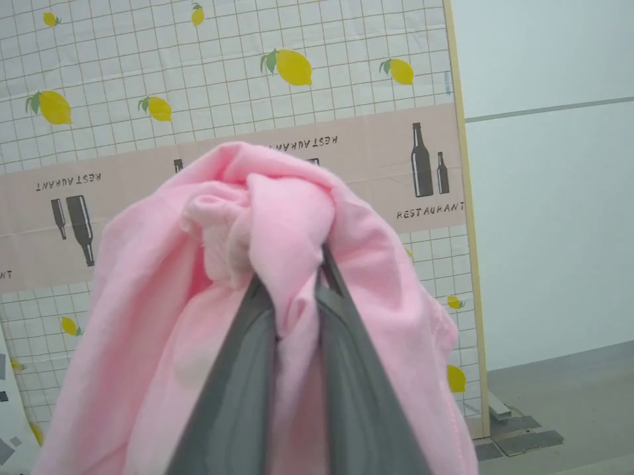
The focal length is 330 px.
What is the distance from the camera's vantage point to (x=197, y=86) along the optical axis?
72.8 centimetres

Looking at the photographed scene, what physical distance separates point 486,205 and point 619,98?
1.731ft

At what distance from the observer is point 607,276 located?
1100 mm

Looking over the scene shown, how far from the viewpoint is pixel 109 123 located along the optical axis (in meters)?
0.715

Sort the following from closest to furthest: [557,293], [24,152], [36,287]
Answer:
[24,152]
[36,287]
[557,293]

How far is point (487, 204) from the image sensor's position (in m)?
1.024

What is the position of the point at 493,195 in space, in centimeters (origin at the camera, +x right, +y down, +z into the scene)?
(52.8, -12.8, 102.2)

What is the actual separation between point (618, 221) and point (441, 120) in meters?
0.731

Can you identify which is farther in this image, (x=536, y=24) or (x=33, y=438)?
(x=536, y=24)

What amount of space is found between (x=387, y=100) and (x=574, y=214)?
724mm

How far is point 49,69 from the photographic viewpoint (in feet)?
2.221

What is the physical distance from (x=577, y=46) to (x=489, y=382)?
107.5 centimetres

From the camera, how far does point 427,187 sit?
83.7cm

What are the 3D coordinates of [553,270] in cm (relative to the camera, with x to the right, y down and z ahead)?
(73.6, 10.4, 107.8)

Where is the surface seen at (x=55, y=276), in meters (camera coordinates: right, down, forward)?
(-0.675, 0.101, 0.763)

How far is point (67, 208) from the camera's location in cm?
73.5

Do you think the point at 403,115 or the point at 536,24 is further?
the point at 536,24

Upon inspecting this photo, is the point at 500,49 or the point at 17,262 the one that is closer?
the point at 17,262

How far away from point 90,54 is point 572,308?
156.4cm

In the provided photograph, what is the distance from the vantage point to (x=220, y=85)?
735 mm

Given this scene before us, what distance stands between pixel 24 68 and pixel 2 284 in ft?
1.815

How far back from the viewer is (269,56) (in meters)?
0.739

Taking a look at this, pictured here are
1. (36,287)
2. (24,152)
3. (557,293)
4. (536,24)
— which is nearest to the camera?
(24,152)
